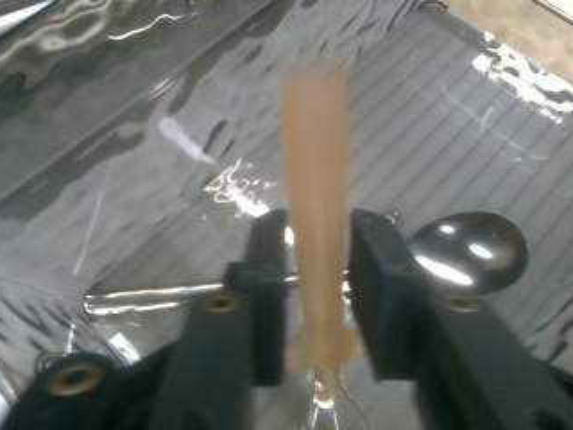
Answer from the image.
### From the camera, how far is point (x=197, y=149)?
The camera is 6 in from point (x=197, y=149).

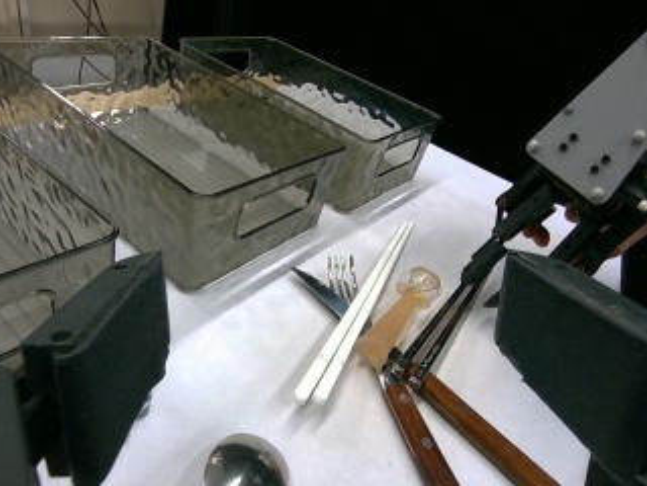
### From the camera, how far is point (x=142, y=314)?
The camera is 3 in from point (x=142, y=314).

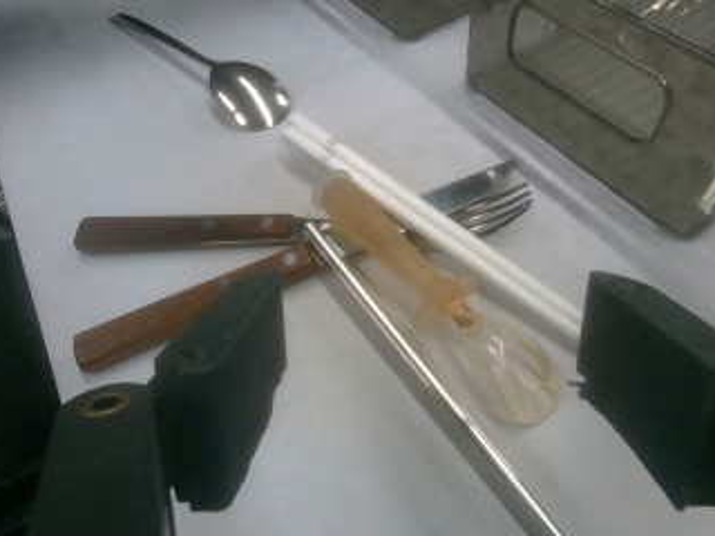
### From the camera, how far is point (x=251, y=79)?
The camera is 11 in from point (x=251, y=79).

